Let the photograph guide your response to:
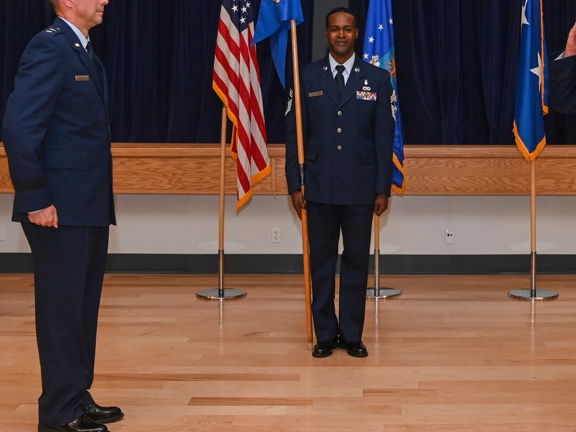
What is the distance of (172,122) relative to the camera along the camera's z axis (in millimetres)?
6900

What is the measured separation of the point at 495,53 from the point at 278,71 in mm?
2030

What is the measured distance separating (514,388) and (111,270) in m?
3.84

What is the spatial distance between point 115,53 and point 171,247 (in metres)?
1.49

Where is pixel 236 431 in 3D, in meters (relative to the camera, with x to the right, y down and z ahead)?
(-0.18, 0.78, 3.45)

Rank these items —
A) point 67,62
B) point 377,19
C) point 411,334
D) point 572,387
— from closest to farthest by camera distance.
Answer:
point 67,62
point 572,387
point 411,334
point 377,19

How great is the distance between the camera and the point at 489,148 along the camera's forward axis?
6316 millimetres

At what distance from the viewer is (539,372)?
418cm

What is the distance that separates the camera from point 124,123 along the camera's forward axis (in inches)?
274

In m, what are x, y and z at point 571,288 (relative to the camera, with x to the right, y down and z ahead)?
(1.93, 0.49, 6.22)

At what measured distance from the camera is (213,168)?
6.41 m

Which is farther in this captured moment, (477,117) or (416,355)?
(477,117)

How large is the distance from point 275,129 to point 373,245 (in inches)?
45.3

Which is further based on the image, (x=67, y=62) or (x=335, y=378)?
(x=335, y=378)

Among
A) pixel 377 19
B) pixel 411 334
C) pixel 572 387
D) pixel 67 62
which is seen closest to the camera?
pixel 67 62

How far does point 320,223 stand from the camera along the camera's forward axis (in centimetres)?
454

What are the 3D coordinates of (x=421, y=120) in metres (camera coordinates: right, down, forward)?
(0.99, -0.71, 6.83)

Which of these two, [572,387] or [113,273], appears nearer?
[572,387]

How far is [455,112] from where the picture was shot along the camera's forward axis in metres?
6.76

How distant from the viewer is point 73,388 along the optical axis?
3.38m

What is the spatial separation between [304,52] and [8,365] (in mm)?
3278

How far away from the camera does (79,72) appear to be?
3.25 meters

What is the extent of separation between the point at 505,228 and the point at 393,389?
306 centimetres
